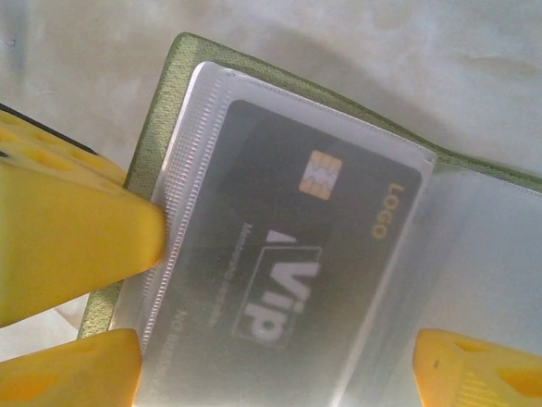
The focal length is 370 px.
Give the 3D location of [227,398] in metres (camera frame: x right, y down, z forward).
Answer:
(-0.012, 0.054, 0.099)

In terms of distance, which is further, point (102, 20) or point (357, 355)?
point (102, 20)

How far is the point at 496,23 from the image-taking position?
10.9 centimetres

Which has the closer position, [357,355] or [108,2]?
[357,355]

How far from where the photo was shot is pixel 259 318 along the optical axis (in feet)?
0.315

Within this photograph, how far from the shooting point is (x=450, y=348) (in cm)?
7.7

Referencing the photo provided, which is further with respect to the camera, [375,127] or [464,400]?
[375,127]

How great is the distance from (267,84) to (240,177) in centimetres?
2.4

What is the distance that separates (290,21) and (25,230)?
0.105 m

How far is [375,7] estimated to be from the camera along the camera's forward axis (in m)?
0.119

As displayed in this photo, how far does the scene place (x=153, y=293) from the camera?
0.094m

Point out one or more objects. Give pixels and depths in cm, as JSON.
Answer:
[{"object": "dark grey card", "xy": [276, 263], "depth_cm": 9.5}]

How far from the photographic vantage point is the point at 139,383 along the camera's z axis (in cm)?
9.7

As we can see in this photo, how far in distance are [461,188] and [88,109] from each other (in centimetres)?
14.6

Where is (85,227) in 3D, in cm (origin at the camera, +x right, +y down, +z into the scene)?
(-3.9, 0.5, 7.7)

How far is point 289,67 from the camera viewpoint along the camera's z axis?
128 millimetres

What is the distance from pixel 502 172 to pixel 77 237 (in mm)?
115

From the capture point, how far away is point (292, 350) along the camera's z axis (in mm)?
98
